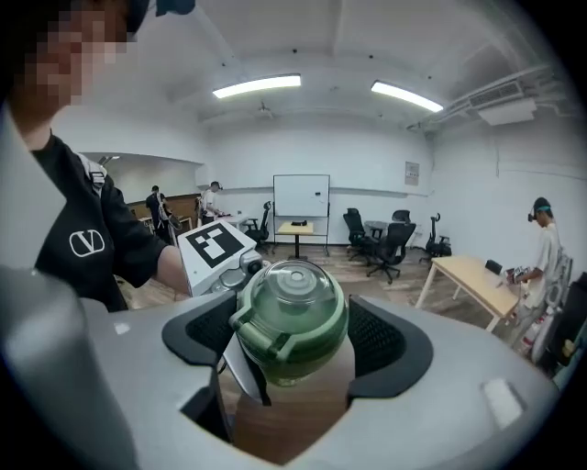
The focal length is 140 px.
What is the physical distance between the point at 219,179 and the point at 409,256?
16.910 feet

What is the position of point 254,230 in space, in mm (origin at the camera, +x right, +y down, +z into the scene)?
(-899, 30, 3187)

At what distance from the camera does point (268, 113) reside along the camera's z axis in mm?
2303

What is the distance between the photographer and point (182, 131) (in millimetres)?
2033

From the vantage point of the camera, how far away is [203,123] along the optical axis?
2507mm

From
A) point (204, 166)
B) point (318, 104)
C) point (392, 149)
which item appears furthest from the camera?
point (204, 166)

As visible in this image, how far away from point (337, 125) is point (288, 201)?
2062 mm

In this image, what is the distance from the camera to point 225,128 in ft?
9.091

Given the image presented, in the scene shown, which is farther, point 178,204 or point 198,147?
point 178,204

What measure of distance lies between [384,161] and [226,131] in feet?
12.713

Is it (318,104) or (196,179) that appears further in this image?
(196,179)

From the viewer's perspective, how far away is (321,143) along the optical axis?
273.5 cm

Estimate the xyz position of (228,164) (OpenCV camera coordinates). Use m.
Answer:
(-1.570, -1.596, 3.045)

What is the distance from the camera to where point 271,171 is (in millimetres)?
3025

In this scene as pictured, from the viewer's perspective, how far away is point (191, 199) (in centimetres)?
318.9

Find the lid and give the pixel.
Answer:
(288, 317)

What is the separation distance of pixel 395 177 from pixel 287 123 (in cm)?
283.1

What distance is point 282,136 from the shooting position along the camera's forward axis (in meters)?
2.759
